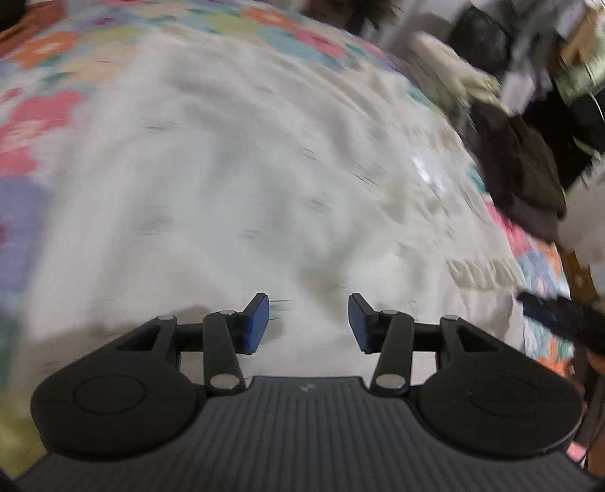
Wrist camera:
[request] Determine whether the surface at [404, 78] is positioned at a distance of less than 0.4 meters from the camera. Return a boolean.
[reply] false
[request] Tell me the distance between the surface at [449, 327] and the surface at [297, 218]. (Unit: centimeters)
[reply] 18.9 centimeters
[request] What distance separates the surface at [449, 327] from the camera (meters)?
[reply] 0.088 meters
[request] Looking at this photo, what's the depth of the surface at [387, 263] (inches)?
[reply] 10.6 inches
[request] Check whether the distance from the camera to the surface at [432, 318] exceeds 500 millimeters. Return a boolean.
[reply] false
